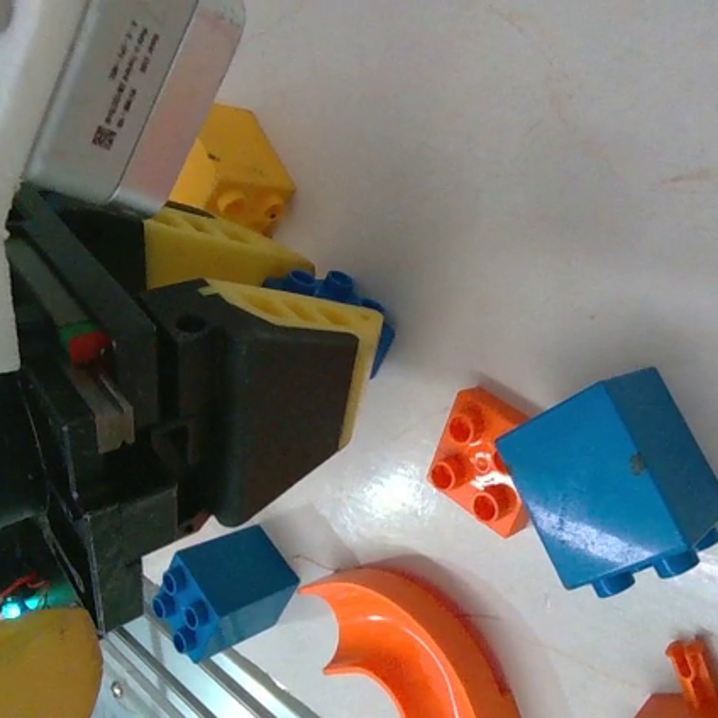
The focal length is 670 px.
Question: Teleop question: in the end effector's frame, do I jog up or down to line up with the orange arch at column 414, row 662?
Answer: down

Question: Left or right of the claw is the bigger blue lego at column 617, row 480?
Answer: right

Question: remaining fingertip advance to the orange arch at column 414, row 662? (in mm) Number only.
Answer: 84

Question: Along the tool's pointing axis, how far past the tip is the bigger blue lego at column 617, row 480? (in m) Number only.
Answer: 0.049

